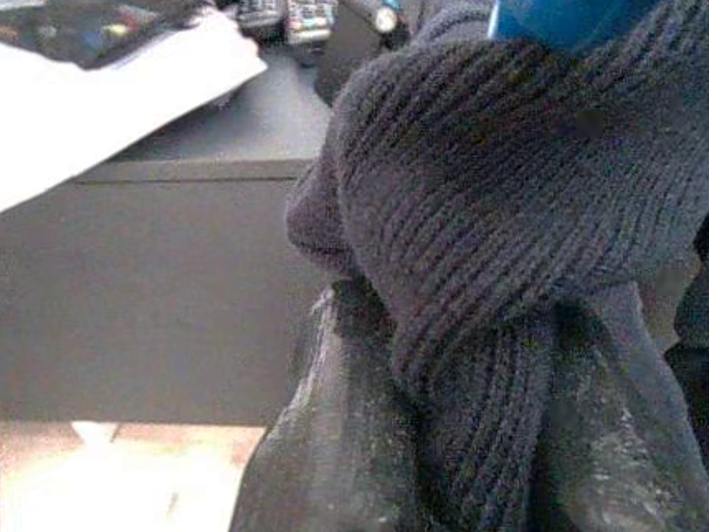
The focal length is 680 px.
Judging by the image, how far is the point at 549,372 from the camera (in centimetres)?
6.2

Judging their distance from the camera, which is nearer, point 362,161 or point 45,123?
point 362,161

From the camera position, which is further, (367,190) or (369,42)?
(369,42)

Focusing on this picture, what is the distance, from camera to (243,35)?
0.523 meters

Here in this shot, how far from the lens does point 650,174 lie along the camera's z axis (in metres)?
0.059

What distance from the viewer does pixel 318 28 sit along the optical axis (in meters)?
0.508

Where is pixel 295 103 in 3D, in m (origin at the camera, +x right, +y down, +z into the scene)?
(-0.041, -0.115, 0.476)

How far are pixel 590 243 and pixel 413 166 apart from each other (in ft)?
0.057

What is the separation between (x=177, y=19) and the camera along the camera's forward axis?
19.00 inches

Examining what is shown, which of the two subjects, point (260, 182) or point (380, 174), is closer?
point (380, 174)

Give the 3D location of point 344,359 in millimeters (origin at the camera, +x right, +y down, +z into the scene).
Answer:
(-1, 9, 65)

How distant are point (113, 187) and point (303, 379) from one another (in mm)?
432

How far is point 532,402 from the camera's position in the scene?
0.059m

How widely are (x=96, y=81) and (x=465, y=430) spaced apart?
0.444 meters

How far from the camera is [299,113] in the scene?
1.529 feet

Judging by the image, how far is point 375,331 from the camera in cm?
6.9

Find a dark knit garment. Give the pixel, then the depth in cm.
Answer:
[524,204], 5.9 cm

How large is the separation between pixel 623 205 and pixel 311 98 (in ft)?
1.436
